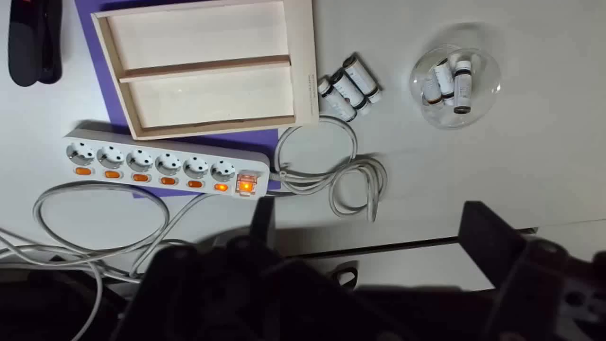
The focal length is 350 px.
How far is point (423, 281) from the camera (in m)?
0.789
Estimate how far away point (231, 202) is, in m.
0.632
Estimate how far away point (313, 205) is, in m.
0.654
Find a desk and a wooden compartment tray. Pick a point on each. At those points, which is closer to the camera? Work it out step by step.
Desk: at (425, 174), depth ≈ 65.1 cm
Wooden compartment tray: at (303, 61), depth ≈ 49.7 cm
Comparison: 49.7 < 65.1
Answer: wooden compartment tray
